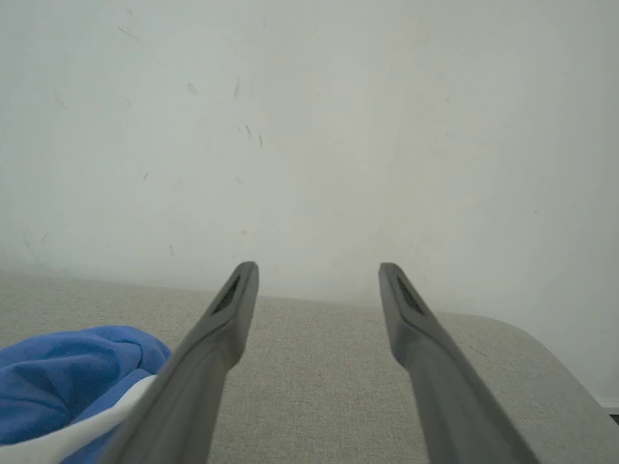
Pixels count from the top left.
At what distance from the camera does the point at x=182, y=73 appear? 437 millimetres.
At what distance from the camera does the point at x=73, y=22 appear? 420 millimetres.
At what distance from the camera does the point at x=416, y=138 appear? 449 millimetres.
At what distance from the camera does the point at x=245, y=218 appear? 518 millimetres.
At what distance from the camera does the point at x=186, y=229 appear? 533 millimetres.
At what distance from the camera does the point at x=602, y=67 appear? 395 millimetres.
